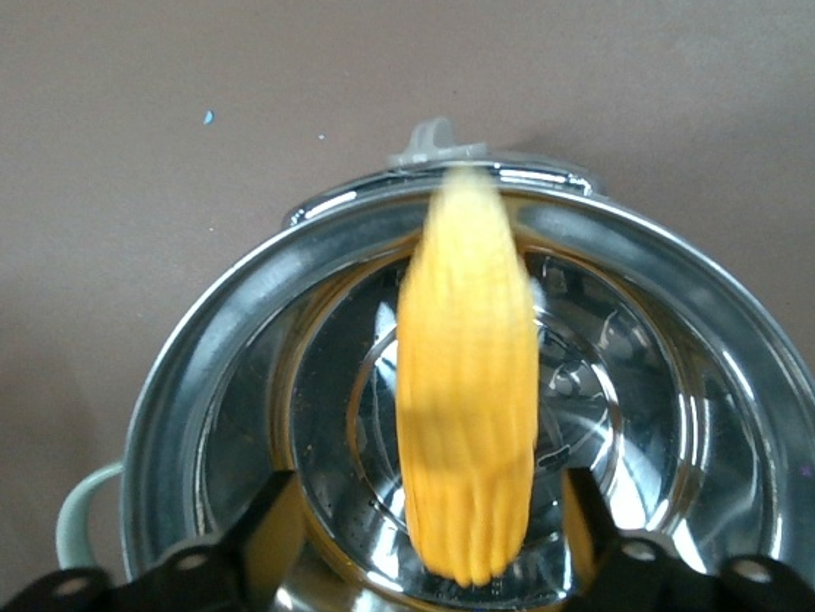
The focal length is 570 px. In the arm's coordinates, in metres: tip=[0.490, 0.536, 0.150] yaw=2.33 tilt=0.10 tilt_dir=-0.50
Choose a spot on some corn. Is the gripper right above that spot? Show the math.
Corn: pixel (464, 394)
Where the gripper would land: (444, 455)
Error right in the picture ≈ 0.008 m
Error up in the picture ≈ 0.021 m
Picture right, in the arm's axes = (cos(yaw), sin(yaw)) = (cos(2.33), sin(2.33)) = (-0.688, 0.725)
Picture up, in the arm's axes = (-sin(yaw), cos(yaw)) = (-0.725, -0.688)
Move = error right × picture right + error up × picture up = 0.008 × (-0.688, 0.725) + 0.021 × (-0.725, -0.688) = (-0.021, -0.009) m
New position = tip + move = (0.490, 0.536) + (-0.021, -0.009) = (0.469, 0.527) m
Distance to move = √((-0.021)² + (-0.009)²) = 0.023 m
Lined up (within 0.02 m)? 0.023 ≥ 0.02, so no
